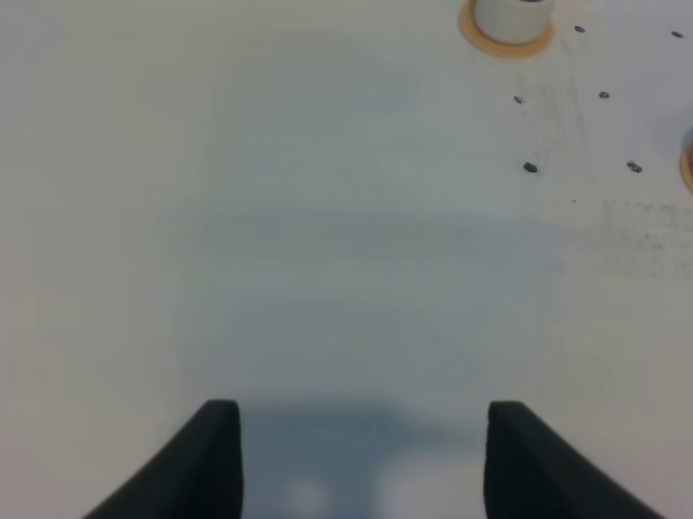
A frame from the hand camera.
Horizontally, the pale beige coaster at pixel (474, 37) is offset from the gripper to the right.
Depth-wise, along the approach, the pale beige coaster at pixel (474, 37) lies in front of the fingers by 40 centimeters.
